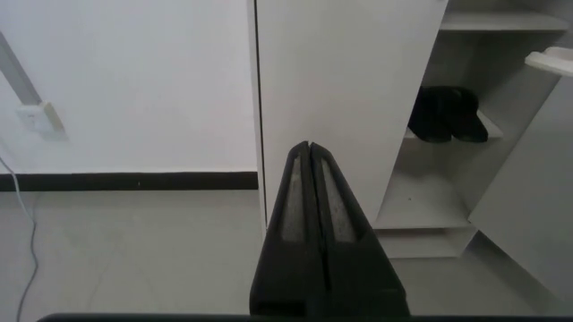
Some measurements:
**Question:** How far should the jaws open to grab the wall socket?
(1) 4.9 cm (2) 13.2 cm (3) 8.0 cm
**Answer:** (3)

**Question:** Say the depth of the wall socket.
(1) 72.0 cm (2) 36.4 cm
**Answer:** (1)

